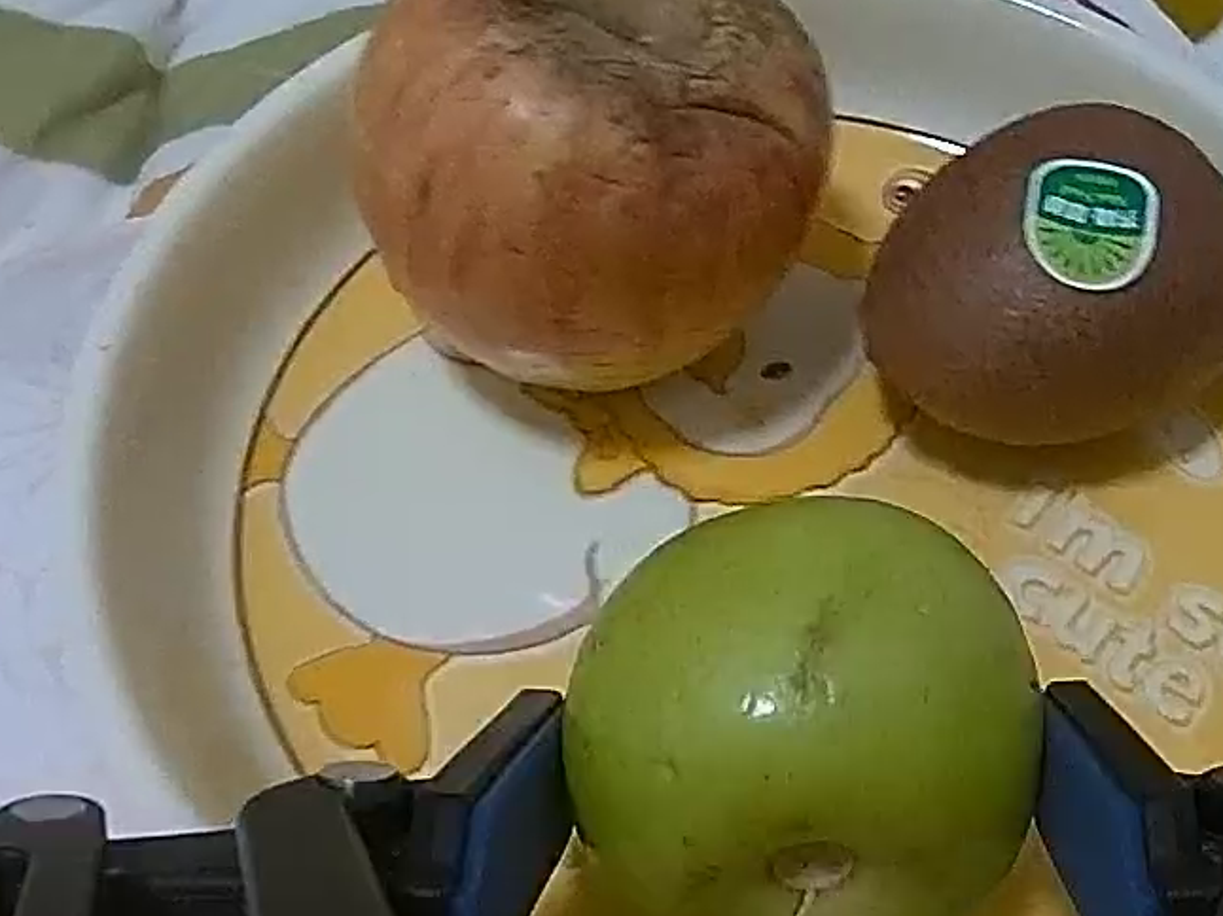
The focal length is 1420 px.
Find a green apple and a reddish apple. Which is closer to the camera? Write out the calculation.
Green apple: pixel (801, 765), depth ~ 12.9 cm
Reddish apple: pixel (591, 152), depth ~ 17.5 cm
Depths: 12.9 < 17.5
Closer: green apple
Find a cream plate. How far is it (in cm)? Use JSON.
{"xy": [182, 294], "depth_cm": 20.0}
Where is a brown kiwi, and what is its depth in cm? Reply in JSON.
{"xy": [1064, 271], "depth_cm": 19.3}
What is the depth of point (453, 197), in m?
0.178
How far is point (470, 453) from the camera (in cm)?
21.4
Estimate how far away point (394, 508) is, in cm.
20.7
